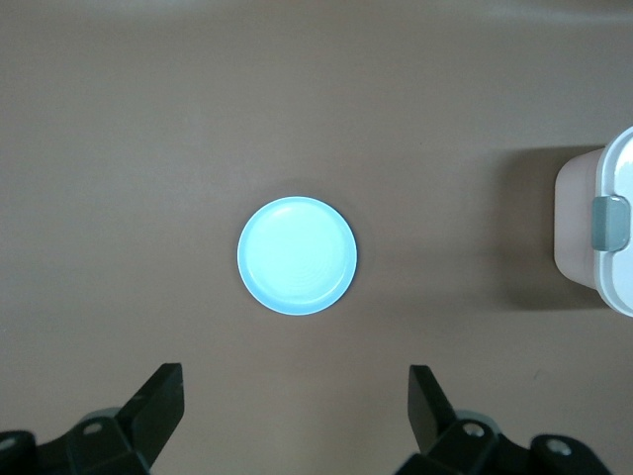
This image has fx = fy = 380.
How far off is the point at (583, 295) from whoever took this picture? 24 inches
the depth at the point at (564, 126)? 23 inches
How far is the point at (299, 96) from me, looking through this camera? 23 inches
